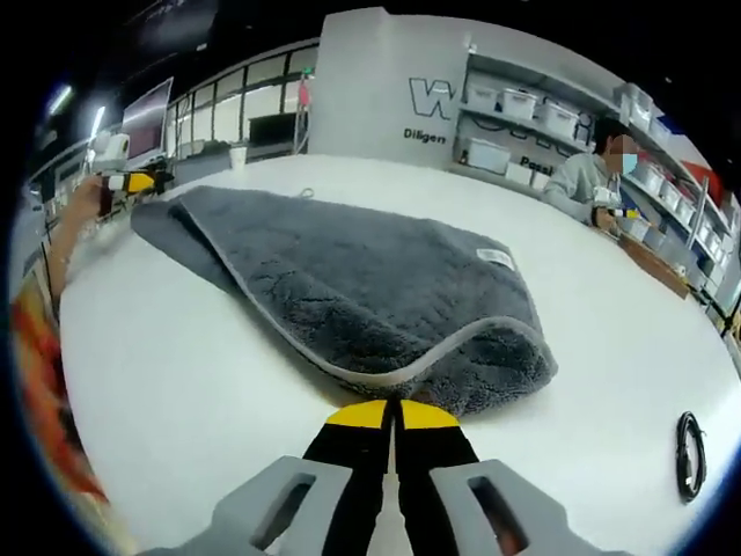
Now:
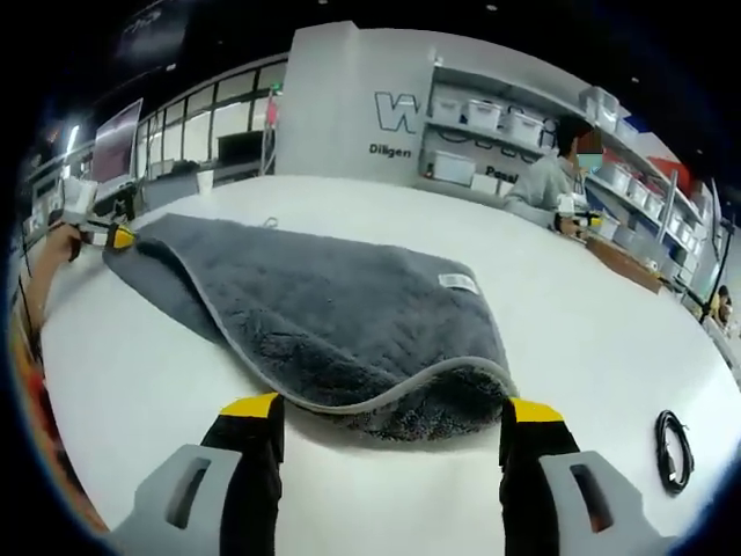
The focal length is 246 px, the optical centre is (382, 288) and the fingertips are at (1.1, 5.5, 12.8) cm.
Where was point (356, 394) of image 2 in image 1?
[392, 362]
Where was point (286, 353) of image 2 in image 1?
[318, 320]
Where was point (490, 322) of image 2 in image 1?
[527, 299]
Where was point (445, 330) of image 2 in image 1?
[483, 302]
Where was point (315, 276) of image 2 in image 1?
[351, 243]
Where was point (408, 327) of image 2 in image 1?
[446, 295]
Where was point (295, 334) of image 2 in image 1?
[328, 299]
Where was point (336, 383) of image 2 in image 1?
[370, 351]
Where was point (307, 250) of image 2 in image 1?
[343, 220]
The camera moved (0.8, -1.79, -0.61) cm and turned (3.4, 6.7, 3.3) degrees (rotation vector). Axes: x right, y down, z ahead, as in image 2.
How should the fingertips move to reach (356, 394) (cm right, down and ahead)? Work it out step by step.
Same point in image 1: (392, 362)
Lens distortion: too large to triangulate
Depth ~ 13.8 cm
Right of the camera ~ -1.6 cm
Down from the camera ~ 6.4 cm
From the fingertips = (right, down, depth) - fingertips = (-1.6, 6.4, 13.8) - (1.1, 5.5, 12.8) = (-2.7, 0.9, 1.0) cm
Between the fingers? maybe
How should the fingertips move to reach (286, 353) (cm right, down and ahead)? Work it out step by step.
Same point in image 1: (318, 320)
Lens distortion: too large to triangulate
Depth ~ 15.3 cm
Right of the camera ~ -6.5 cm
Down from the camera ~ 4.4 cm
From the fingertips = (right, down, depth) - fingertips = (-6.5, 4.4, 15.3) - (1.1, 5.5, 12.8) = (-7.6, -1.1, 2.5) cm
Between the fingers? no
